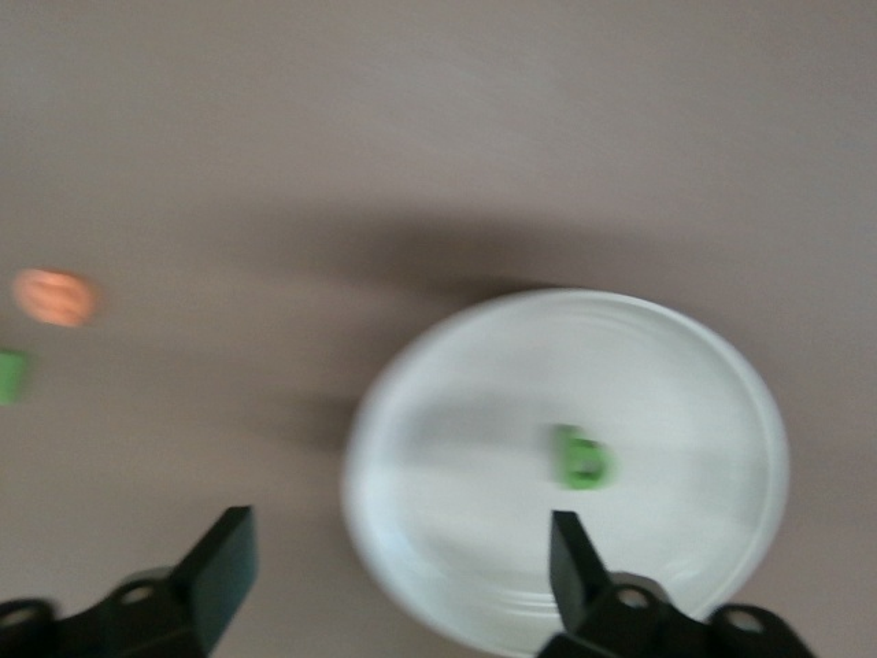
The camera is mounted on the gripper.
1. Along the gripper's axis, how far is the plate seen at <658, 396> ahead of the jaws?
about 0.087 m
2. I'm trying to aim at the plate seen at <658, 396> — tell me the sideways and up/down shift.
right 0.114 m, up 0.019 m
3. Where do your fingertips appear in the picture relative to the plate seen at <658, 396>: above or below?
below
